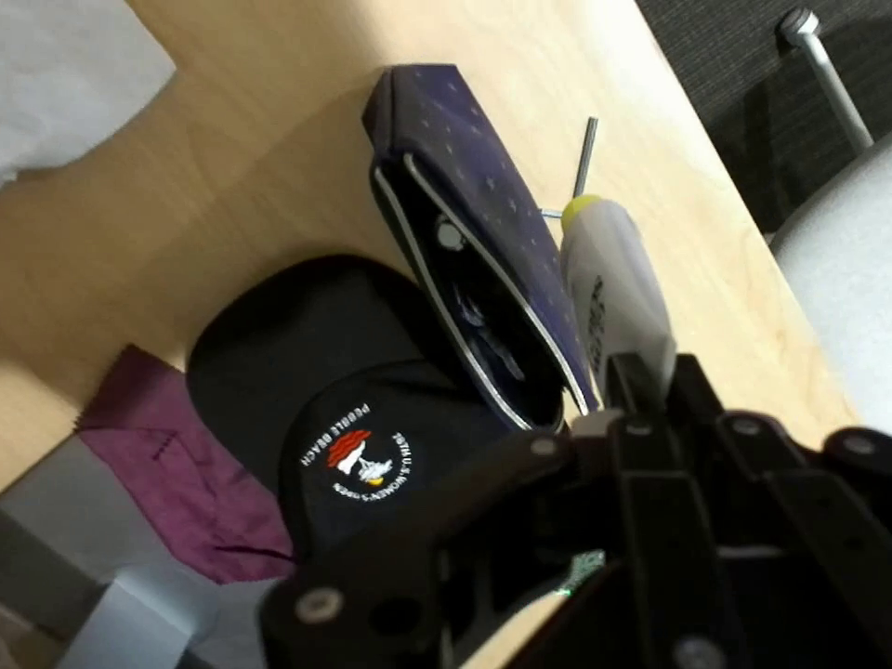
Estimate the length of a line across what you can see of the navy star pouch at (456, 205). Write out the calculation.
True span ≈ 19.2 cm
Opposite edges: (384, 72), (562, 398)
Span in pixels = √((562 − 384)² + (398 − 72)²) = 371 px
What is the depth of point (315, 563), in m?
0.092
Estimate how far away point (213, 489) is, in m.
0.434
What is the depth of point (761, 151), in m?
1.164
